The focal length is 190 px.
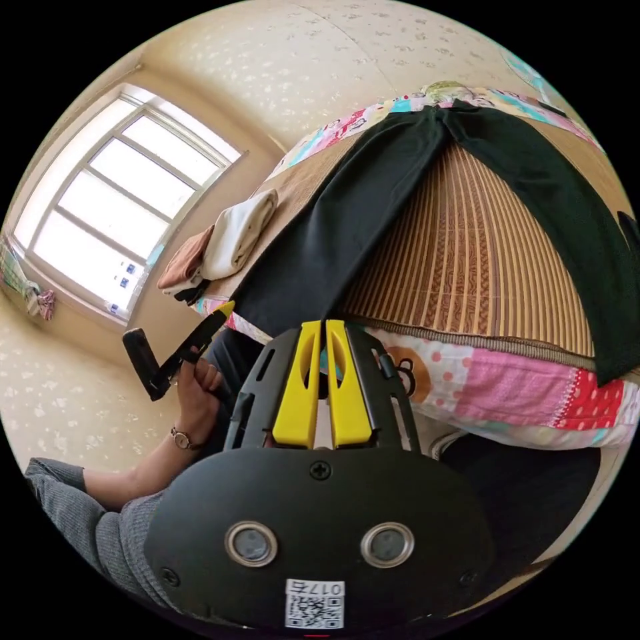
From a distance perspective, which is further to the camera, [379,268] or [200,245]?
[200,245]

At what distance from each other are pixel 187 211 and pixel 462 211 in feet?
5.607

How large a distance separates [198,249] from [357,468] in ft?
2.571

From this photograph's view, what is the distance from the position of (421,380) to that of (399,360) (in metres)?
0.030

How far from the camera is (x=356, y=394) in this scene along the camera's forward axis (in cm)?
7.3

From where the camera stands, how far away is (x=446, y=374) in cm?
14.1

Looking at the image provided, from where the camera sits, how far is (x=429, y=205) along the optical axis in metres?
0.215

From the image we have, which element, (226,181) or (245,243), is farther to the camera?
(226,181)

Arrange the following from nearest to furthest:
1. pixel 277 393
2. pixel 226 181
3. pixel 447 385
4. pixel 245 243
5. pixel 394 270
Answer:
pixel 277 393
pixel 447 385
pixel 394 270
pixel 245 243
pixel 226 181

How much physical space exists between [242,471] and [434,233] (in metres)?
0.279

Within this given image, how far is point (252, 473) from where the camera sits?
0.042 meters

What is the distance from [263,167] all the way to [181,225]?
94.1 cm

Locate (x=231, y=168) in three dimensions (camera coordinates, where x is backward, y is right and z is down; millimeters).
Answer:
(-1178, -775, -1380)

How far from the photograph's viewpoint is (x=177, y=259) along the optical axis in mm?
650

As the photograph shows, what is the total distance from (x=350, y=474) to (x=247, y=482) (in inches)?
1.17

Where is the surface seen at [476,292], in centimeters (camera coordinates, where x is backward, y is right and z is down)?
(-14.1, 15.1, -3.2)

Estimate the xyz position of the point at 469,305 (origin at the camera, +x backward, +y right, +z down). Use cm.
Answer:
(-14.2, 14.1, -2.0)

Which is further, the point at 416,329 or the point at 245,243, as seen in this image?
the point at 245,243

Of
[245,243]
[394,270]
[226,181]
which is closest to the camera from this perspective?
[394,270]

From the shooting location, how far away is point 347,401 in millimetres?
71

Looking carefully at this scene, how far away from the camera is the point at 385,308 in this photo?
19.6cm

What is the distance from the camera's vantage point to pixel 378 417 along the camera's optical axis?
64mm

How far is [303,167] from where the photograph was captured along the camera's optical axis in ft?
2.119
